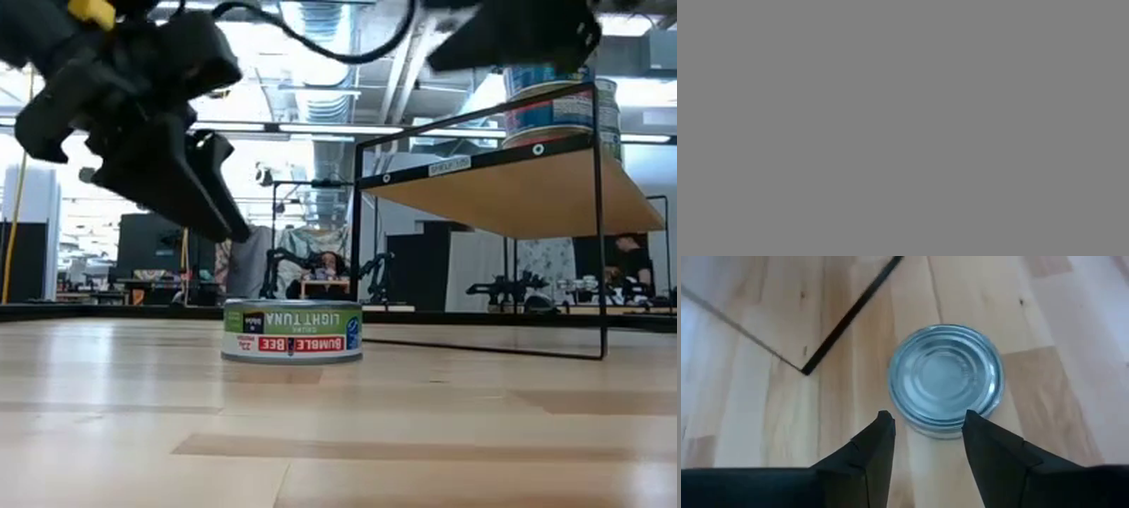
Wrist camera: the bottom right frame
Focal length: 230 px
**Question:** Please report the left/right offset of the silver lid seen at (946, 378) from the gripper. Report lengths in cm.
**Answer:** It comes to 1.8 centimetres to the right.

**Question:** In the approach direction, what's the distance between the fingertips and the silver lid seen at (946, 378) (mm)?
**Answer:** The silver lid seen at (946, 378): 57 millimetres.

